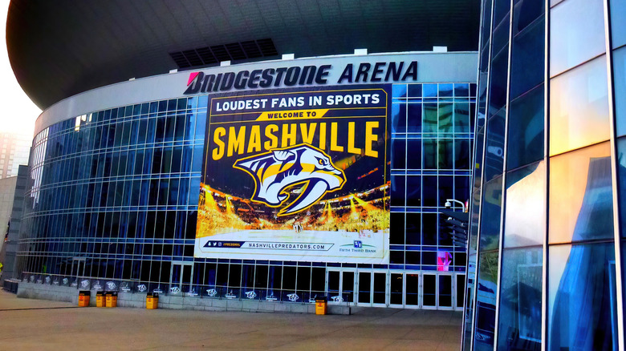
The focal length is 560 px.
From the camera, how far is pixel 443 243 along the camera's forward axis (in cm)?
3528

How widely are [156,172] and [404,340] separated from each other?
28.2 m

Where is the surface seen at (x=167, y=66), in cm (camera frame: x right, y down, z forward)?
(-1259, -947, 4834)

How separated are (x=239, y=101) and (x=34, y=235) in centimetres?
2624

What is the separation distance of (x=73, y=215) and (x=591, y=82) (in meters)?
44.5

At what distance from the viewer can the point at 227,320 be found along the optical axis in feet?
81.9

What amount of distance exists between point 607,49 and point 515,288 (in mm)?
4690

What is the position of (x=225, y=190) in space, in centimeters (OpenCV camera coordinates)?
(-609, 104, 3909)

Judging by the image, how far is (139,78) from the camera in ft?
159

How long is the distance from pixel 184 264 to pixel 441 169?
18823 millimetres

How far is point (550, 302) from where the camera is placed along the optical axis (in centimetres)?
963

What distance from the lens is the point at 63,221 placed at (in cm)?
4731

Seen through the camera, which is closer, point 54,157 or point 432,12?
point 432,12

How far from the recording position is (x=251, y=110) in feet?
130

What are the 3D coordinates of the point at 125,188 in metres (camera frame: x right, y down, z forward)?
(-14.48, 1.02, 43.22)

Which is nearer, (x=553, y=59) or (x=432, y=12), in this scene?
(x=553, y=59)

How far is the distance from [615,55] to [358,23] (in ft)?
108

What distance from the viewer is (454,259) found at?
34844mm

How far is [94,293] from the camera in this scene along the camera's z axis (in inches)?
1417

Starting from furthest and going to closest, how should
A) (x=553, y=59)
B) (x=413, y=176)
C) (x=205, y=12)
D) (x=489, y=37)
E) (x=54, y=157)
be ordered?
(x=54, y=157) → (x=205, y=12) → (x=413, y=176) → (x=489, y=37) → (x=553, y=59)

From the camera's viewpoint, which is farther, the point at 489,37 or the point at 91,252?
the point at 91,252

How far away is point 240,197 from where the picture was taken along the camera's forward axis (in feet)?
127

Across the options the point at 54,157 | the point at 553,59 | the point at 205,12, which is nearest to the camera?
the point at 553,59
